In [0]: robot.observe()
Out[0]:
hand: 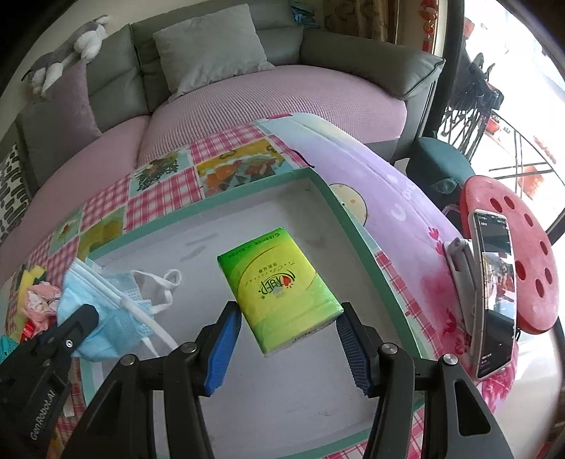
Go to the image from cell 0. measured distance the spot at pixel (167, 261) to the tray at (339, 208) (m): 0.176
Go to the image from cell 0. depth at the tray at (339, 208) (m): 0.182
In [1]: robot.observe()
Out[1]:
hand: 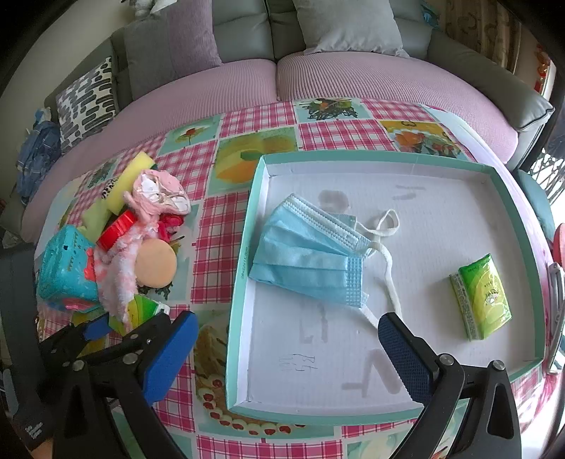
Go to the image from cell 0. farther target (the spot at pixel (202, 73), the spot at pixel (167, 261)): spot at pixel (202, 73)
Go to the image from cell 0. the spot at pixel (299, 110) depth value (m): 0.422
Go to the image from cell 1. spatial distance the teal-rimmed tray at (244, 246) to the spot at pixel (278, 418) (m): 0.129
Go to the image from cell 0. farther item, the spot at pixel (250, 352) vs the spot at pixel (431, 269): spot at pixel (431, 269)
